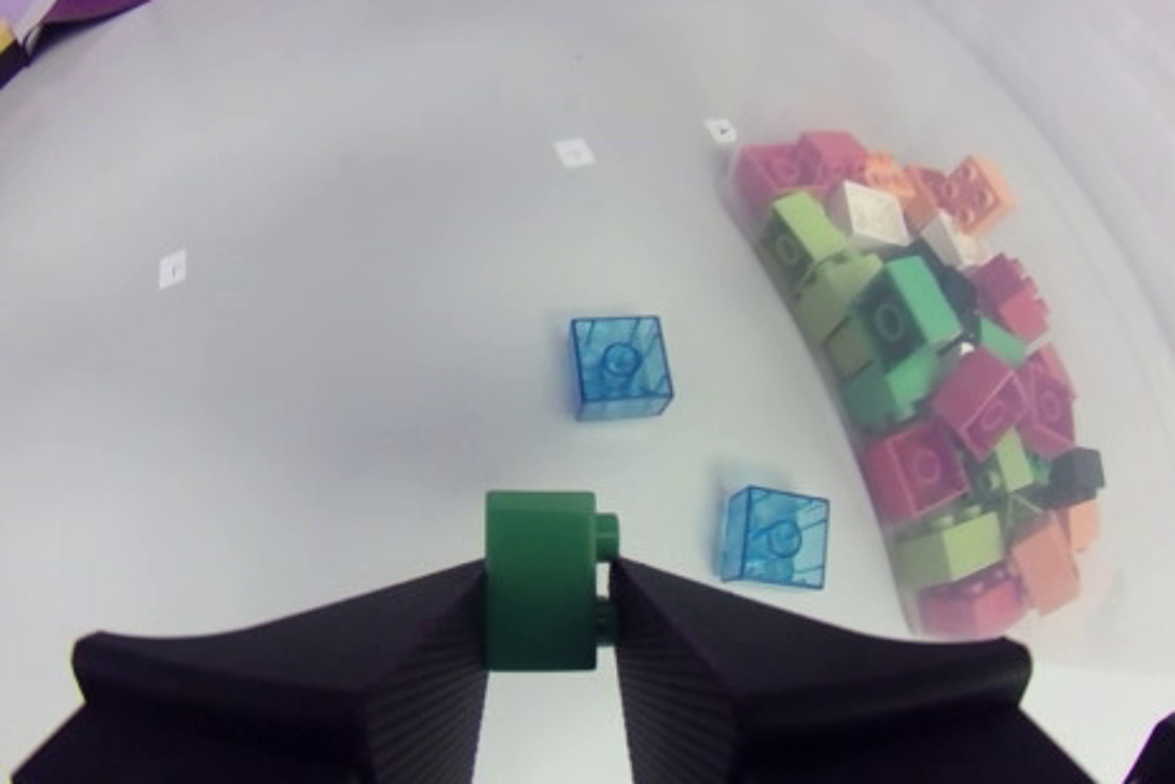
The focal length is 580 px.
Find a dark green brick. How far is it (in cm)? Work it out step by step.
Location: (536, 582)
Endpoints: (550, 490), (550, 671)
Apparent size = 671 - 490 = 181 px
Real size ≈ 3.3 cm
Depth = focal length × real size / apparent size = 580 × 3.3 / 181 = 10.6 cm
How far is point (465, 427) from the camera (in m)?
0.204
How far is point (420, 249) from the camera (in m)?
0.229
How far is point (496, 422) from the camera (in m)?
0.206
